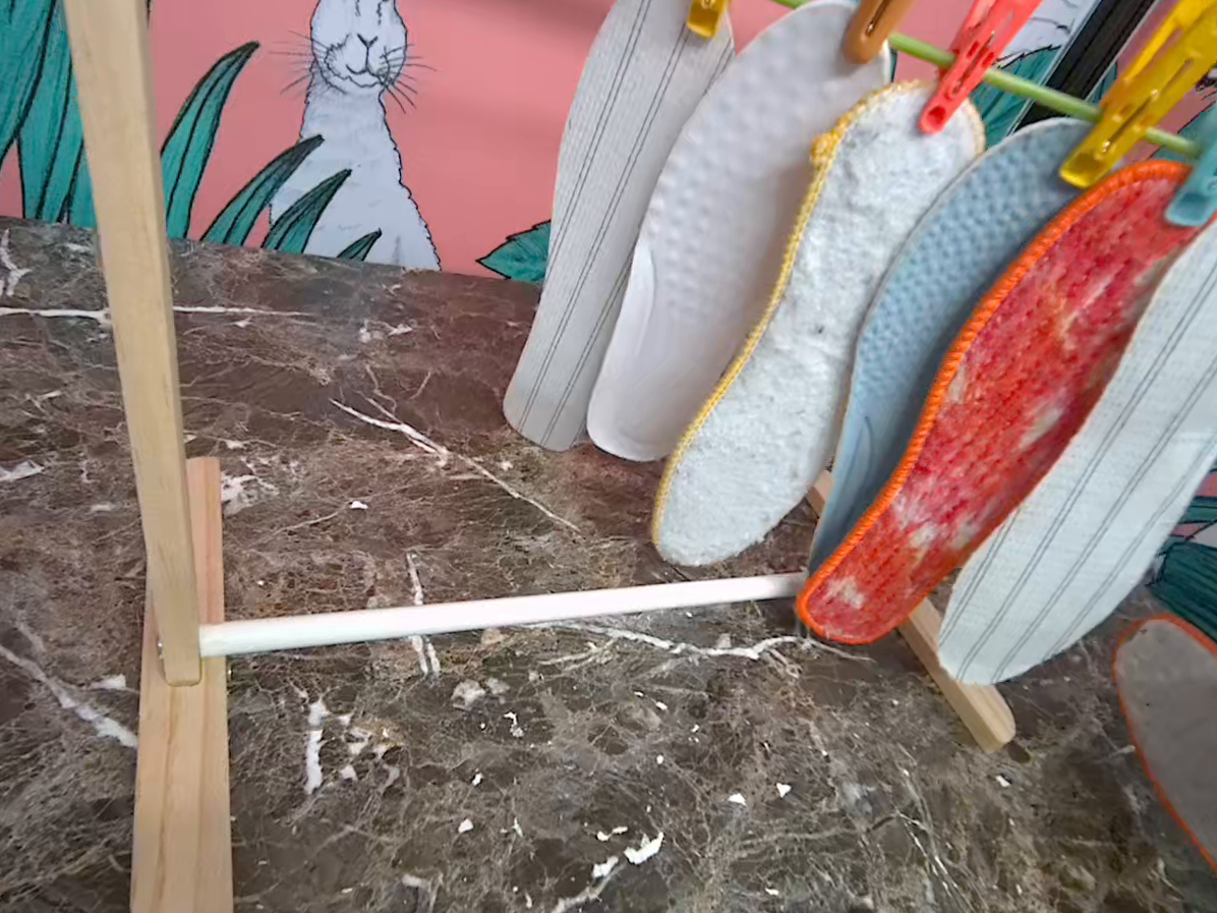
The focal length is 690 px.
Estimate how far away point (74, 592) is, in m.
0.295
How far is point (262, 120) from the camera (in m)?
0.486
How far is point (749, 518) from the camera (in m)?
0.355
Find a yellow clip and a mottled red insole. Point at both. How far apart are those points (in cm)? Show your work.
Yellow clip: at (1208, 22), depth ≈ 19.1 cm
Mottled red insole: at (1039, 349), depth ≈ 26.1 cm
Difference in the image plane ≈ 6.5 cm
Depth difference = 26.1 - 19.1 = 7.0 cm
Distance = sqrt(difference in the image plane^2 + depth difference^2) = sqrt(6.5^2 + 7.0^2) = 9.6 cm
